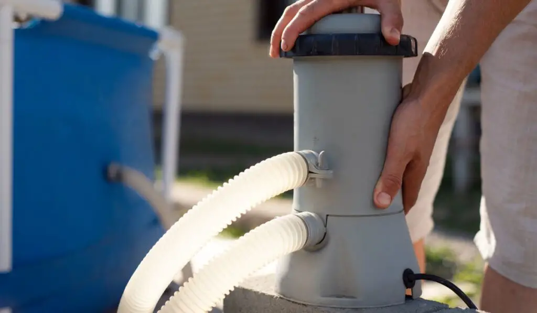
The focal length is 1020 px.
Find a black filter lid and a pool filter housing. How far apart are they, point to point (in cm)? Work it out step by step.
Black filter lid: pixel (351, 46), depth ≈ 128.9 cm
Pool filter housing: pixel (355, 162), depth ≈ 132.6 cm
Gap across the image ≈ 14.7 cm
Depth gap = 132.6 - 128.9 = 3.7 cm
Straight-line distance = sqrt(gap across the image^2 + depth gap^2) = sqrt(14.7^2 + 3.7^2) = 15.2 cm
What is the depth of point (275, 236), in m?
1.28
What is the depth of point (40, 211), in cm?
184.0
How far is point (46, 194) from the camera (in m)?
1.86
